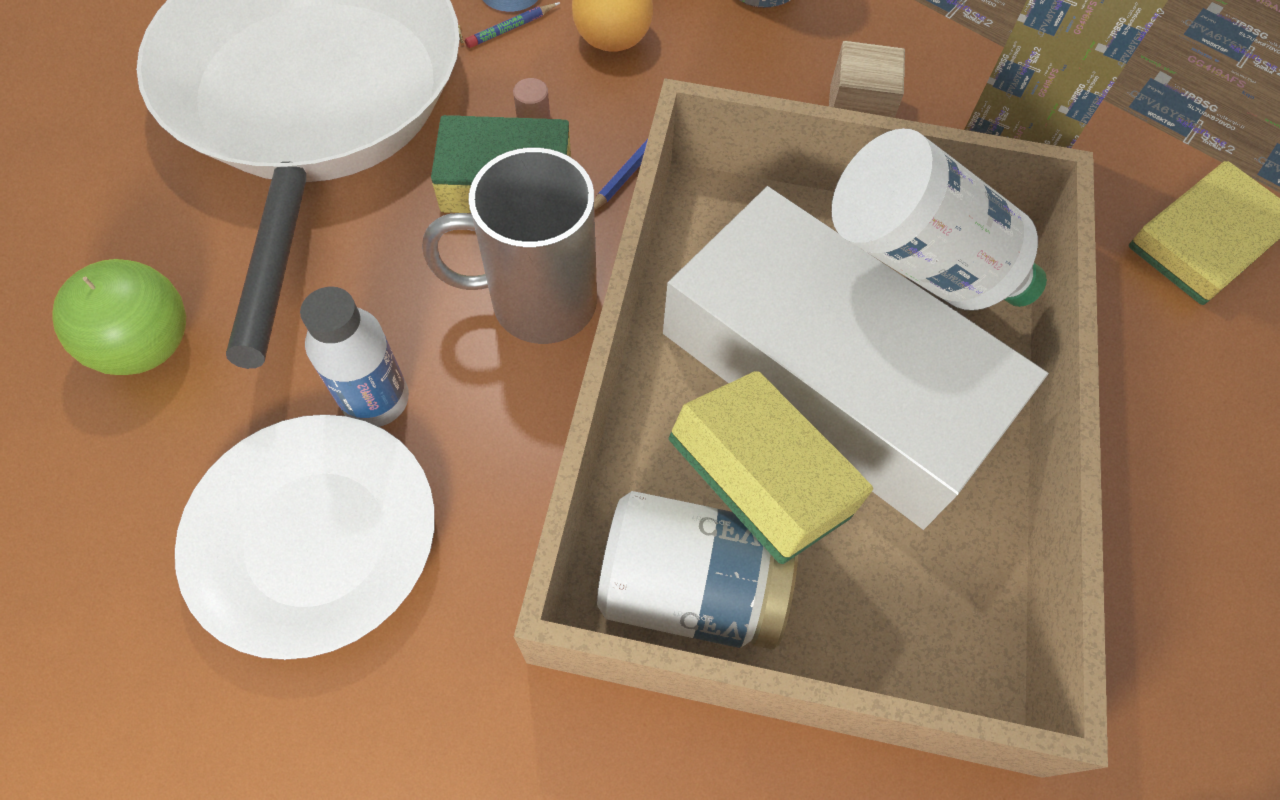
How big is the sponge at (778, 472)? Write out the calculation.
Actual span ≈ 10.1 cm
Opposite edges: (707, 393), (831, 531)
Apparent span = sqrt((831 - 707)^2 + (531 - 393)^2) = 186 px
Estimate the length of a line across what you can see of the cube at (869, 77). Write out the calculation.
Actual span ≈ 5.3 cm
Opposite edges: (834, 72), (903, 83)
Apparent span = sqrt((903 - 834)^2 + (83 - 72)^2) = 70 px
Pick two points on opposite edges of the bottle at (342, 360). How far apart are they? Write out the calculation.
Actual span ≈ 4.3 cm
Opposite edges: (318, 373), (386, 339)
Apparent span = sqrt((386 - 318)^2 + (373 - 339)^2) = 76 px
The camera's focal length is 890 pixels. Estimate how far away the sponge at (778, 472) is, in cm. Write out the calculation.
Distance = focal length * actual span / apparent span = 890 * 10.1 / 186 = 48.3 cm
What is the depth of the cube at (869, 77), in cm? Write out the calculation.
Distance = focal length * actual span / apparent span = 890 * 5.3 / 70 = 67.4 cm
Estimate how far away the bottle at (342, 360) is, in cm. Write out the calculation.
Distance = focal length * actual span / apparent span = 890 * 4.3 / 76 = 50.4 cm
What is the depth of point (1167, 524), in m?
0.574
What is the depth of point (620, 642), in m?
0.458
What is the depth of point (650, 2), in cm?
71.7
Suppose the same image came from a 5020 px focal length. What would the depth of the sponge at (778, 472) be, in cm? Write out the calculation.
Distance = focal length * actual span / apparent span = 5020 * 10.1 / 186 = 272.6 cm
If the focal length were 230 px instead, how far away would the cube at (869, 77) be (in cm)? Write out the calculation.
Distance = focal length * actual span / apparent span = 230 * 5.3 / 70 = 17.4 cm
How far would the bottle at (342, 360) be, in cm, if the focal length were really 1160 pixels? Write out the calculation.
Distance = focal length * actual span / apparent span = 1160 * 4.3 / 76 = 65.6 cm
